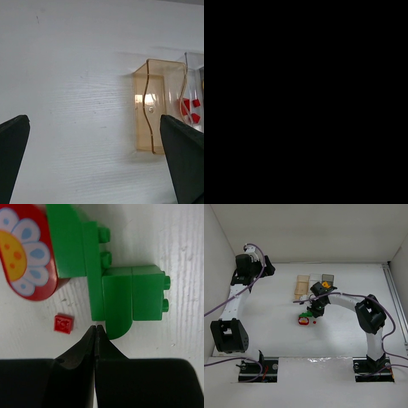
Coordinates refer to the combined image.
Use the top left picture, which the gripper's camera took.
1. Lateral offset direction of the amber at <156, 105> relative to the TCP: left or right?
Right.
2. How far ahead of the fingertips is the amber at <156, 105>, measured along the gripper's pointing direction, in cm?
18.0 cm.
